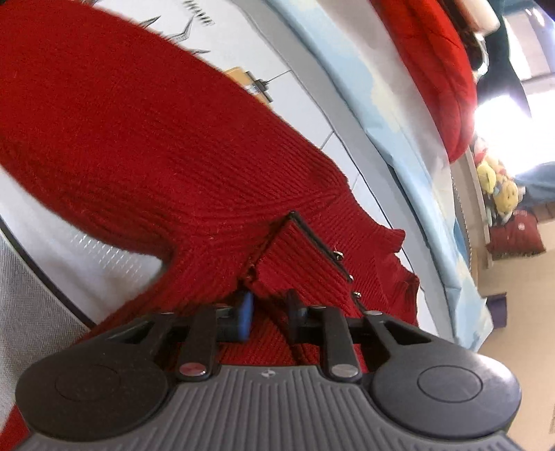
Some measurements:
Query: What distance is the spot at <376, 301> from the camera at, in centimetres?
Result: From where the picture was taken, the spot at <376, 301> is about 27.9 centimetres away.
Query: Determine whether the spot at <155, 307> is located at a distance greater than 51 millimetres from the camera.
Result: yes
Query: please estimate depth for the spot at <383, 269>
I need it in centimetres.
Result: The spot at <383, 269> appears at a camera distance of 30.6 centimetres.
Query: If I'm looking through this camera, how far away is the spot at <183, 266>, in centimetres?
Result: From where the picture was taken, the spot at <183, 266> is about 13.7 centimetres away.
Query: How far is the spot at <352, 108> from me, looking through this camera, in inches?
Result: In camera coordinates, the spot at <352, 108> has a depth of 14.5 inches.
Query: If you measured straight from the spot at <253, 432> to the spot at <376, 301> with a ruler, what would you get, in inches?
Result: Measured in 3D, the distance from the spot at <253, 432> to the spot at <376, 301> is 10.8 inches.
